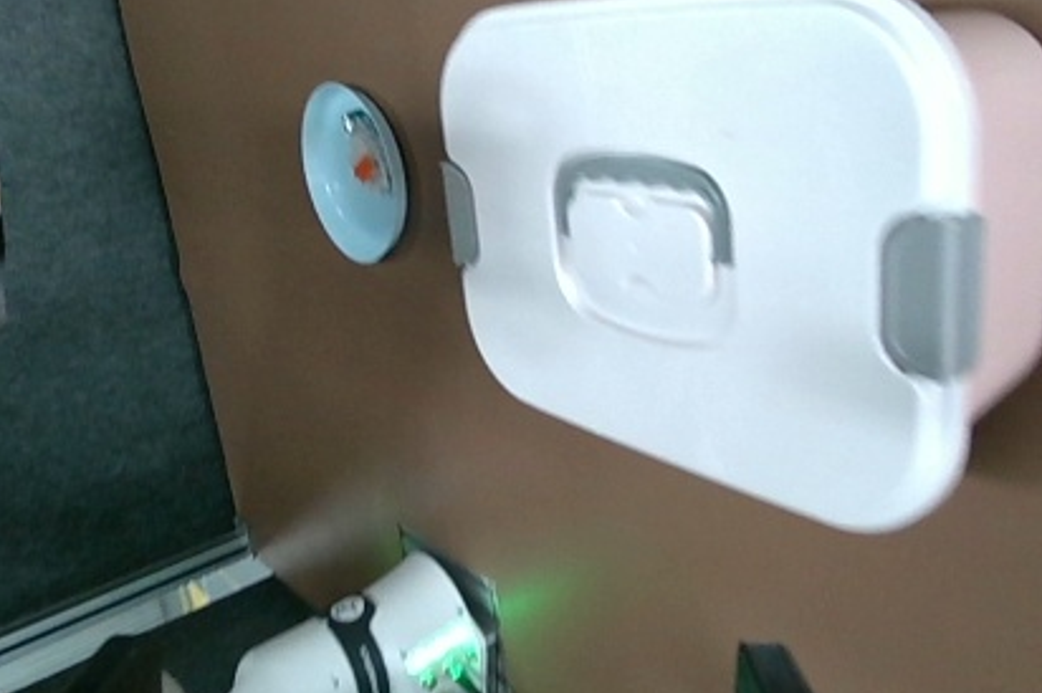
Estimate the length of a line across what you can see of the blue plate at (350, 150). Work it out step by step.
Actual size ≈ 18.2 cm
Opposite edges: (326, 85), (382, 255)
Size in pixels = √((382 − 326)² + (255 − 85)²) = 179 px
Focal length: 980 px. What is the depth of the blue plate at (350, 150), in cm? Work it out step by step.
Depth = focal length × actual size / size in pixels = 980 × 18.2 / 179 = 99.6 cm
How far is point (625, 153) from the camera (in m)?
0.481
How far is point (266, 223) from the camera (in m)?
1.243
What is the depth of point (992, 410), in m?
0.531
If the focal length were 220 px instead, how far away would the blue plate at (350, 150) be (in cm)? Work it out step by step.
Depth = focal length × actual size / size in pixels = 220 × 18.2 / 179 = 22.4 cm
